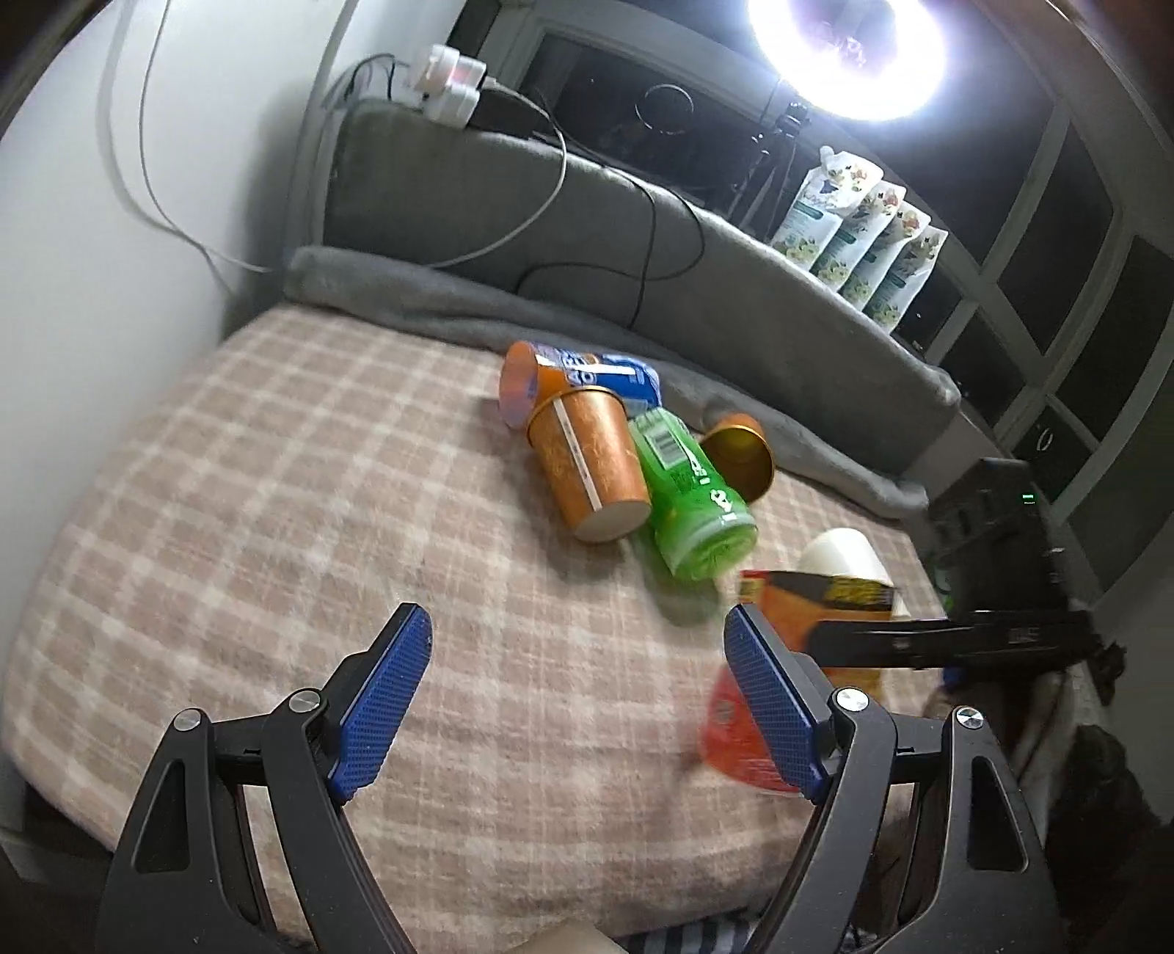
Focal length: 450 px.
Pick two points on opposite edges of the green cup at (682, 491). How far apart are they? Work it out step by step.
True size ≈ 12.6 cm
Endpoints: (641, 415), (725, 569)
Apparent size = √((725 - 641)² + (569 - 415)²) = 175 px
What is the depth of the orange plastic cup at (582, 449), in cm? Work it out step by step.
True size ≈ 9.9 cm
Endpoints: (566, 391), (609, 540)
Apparent size = √((609 - 566)² + (540 - 391)²) = 155 px
Distance from the camera = focal length × true size / apparent size = 450 × 9.9 / 155 = 28.7 cm
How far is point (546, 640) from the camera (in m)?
0.228
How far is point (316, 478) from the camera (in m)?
0.236
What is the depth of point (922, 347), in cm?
120.5
